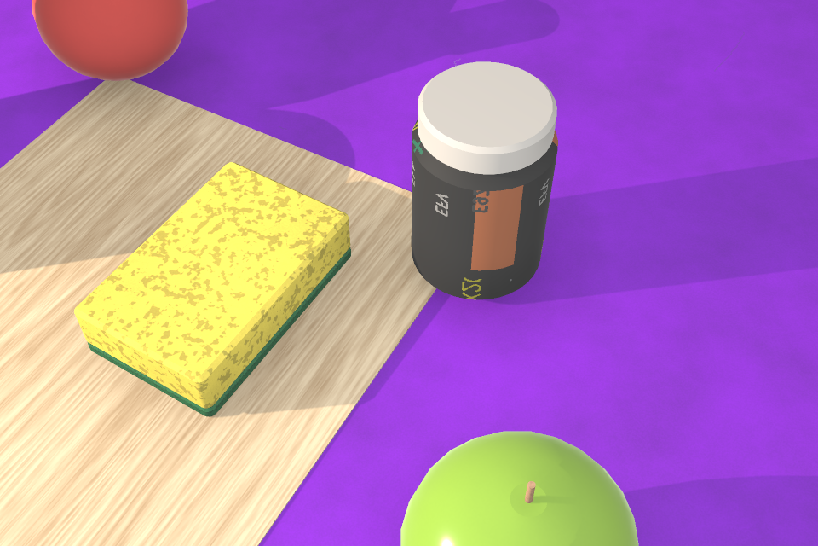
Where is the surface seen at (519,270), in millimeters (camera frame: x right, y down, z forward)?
(50, -1, 440)

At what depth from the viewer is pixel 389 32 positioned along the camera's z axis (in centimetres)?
58.9

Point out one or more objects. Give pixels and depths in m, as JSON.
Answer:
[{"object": "jar", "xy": [481, 178], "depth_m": 0.392}]

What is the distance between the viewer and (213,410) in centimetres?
41.1

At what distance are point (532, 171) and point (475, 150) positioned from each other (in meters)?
0.03

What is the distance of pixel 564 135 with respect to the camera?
1.737 feet

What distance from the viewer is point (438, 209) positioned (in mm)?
411

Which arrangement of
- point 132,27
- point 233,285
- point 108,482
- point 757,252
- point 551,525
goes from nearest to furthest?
point 551,525, point 108,482, point 233,285, point 757,252, point 132,27

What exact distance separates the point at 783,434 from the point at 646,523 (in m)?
0.08

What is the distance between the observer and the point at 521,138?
1.258 feet

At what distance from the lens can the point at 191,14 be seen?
23.68 inches

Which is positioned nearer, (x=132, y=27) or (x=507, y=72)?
(x=507, y=72)

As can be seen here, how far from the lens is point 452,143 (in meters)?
0.38

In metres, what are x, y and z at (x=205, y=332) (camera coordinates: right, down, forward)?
(-0.085, 0.025, 0.406)

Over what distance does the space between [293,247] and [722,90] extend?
0.28 m

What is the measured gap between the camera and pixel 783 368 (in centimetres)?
43.1

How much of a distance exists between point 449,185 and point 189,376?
13.2 cm

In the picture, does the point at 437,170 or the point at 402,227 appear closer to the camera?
the point at 437,170
